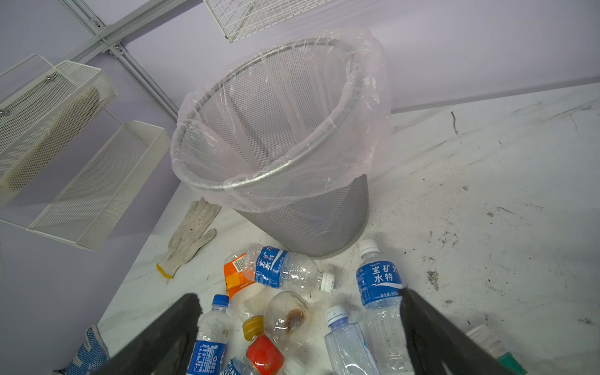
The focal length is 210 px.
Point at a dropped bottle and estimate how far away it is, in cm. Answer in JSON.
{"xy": [378, 277], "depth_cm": 30.6}
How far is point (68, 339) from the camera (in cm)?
52.5
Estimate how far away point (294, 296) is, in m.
0.353
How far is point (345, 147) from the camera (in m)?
0.208
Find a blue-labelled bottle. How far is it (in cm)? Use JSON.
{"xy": [351, 357], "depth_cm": 28.5}
